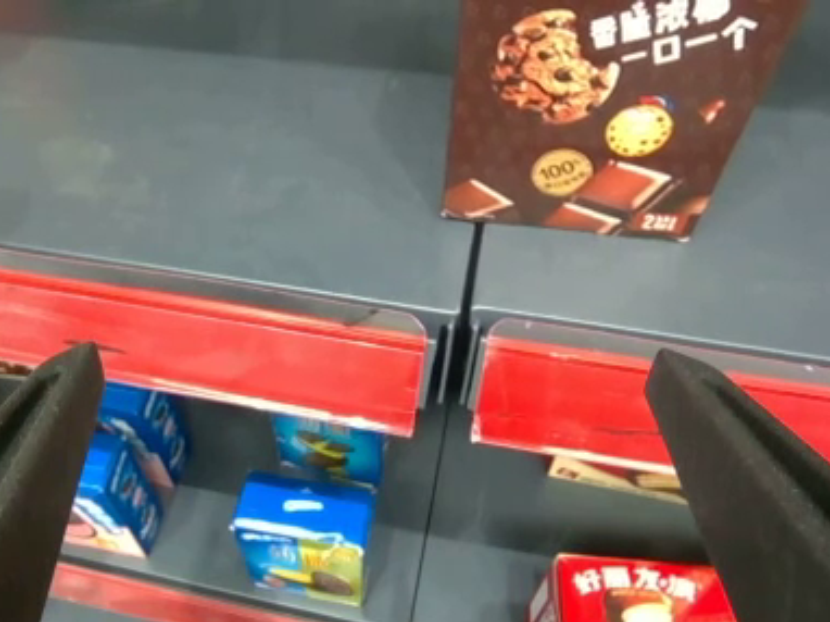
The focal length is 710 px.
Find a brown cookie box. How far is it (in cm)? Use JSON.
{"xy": [618, 109], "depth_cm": 22.0}
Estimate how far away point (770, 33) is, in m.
0.193
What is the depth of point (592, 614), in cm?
49.2
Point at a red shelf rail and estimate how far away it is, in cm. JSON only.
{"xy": [181, 327], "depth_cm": 26.8}
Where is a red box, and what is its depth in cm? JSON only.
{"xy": [618, 620], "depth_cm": 48.8}
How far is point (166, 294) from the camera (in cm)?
26.6
